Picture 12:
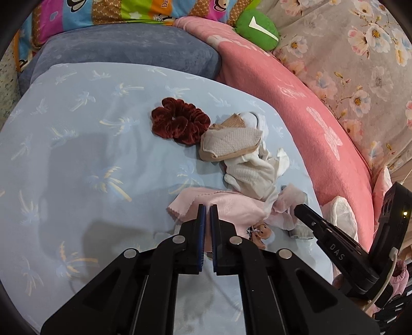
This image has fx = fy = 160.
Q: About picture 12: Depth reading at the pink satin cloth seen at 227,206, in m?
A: 0.151 metres.
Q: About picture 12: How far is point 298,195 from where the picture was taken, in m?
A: 0.192 metres.
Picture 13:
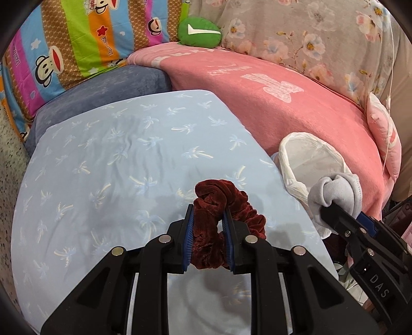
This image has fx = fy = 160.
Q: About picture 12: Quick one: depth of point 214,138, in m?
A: 0.184 metres.
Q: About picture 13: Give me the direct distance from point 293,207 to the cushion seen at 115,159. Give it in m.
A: 0.349 metres.
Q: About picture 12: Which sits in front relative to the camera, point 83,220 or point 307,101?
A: Point 83,220.
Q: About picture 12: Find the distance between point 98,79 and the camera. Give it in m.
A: 0.207 metres.
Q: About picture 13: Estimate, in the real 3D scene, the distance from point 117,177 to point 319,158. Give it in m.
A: 0.519 metres.
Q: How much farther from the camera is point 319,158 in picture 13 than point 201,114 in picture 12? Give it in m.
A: 0.173 metres.
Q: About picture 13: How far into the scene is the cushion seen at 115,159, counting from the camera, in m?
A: 0.278 metres.
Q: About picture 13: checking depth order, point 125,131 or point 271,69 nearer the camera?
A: Point 125,131.
